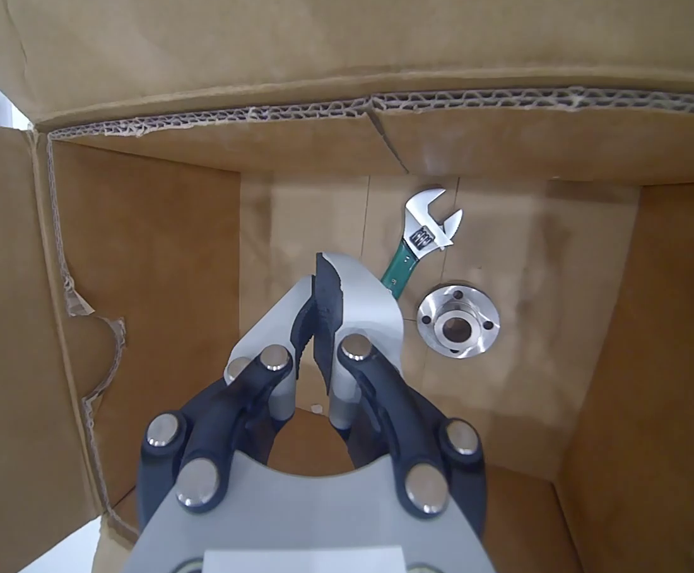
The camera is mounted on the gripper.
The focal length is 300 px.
Q: Estimate how far from the lens the green-handled adjustable wrench @ (421, 239) is. [meters] Roughly is fine. Number only.
A: 0.23
Q: Of the box floor @ (306, 222) and the spot at pixel (479, 96), which has the smaller depth?
A: spot at pixel (479, 96)
Q: quick check: the round metal flange @ (459, 324) or the spot at pixel (216, 91) closer to cam?
A: spot at pixel (216, 91)
